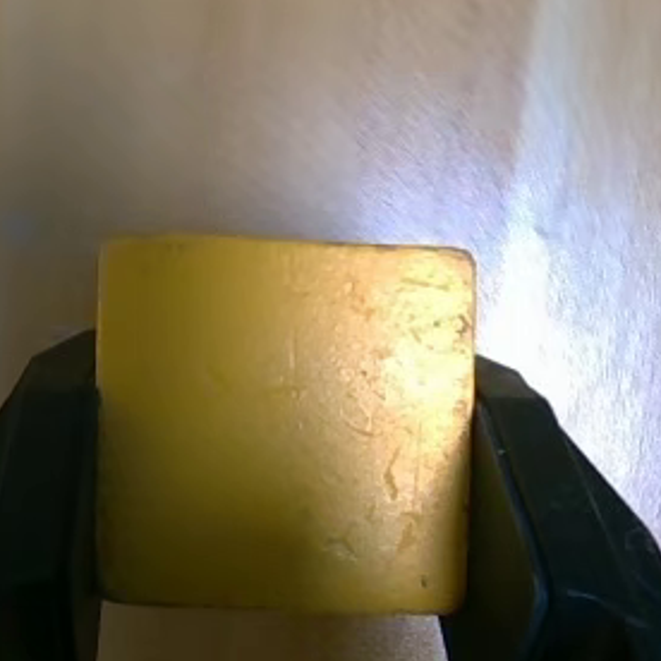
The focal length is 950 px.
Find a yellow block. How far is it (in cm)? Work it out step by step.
Pixel: (281, 420)
Opposite edges: (98, 418), (471, 435)
Size in the image = sqrt((471 - 98)^2 + (435 - 418)^2) = 373 px
Actual size: about 3.8 cm
Depth = focal length * actual size / size in the image = 950 * 3.8 / 373 = 9.7 cm
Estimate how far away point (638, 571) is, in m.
0.08
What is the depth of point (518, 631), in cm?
8.2
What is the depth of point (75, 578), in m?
0.08
